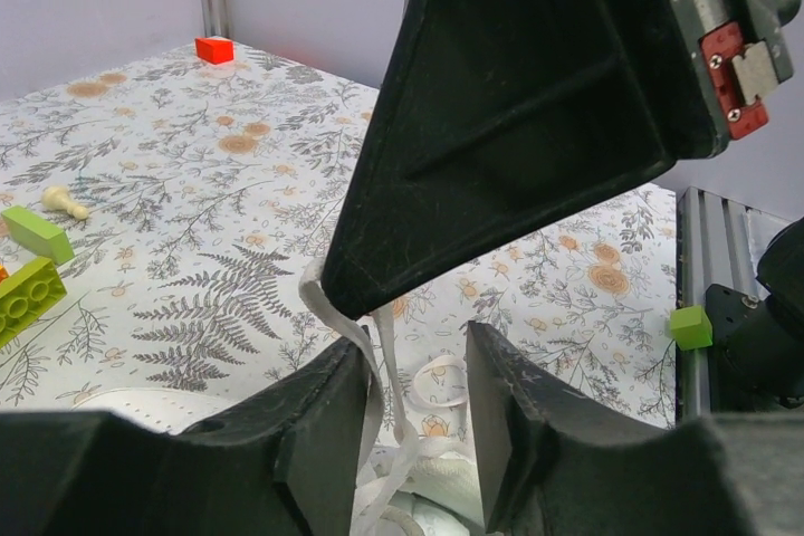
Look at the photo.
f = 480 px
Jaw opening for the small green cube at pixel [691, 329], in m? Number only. 0.031
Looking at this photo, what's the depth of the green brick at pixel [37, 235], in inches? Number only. 13.3
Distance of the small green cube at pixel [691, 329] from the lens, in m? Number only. 0.391
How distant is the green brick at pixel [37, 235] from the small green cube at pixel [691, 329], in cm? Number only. 50.3
